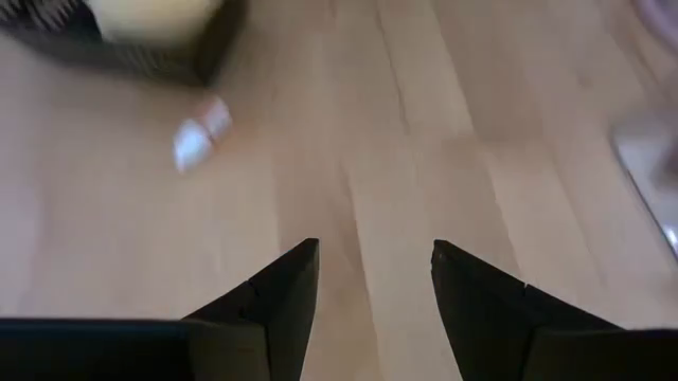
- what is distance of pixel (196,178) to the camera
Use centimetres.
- I'd estimate 22.4 cm.
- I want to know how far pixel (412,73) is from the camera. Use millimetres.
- Pixel (412,73) sits about 261 mm away.
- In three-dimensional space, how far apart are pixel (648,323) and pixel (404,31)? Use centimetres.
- Looks like 25.7 cm.
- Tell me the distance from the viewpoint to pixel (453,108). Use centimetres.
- I'd say 25.0 cm.
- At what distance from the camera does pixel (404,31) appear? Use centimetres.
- About 27.7 cm.
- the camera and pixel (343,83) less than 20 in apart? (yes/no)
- yes
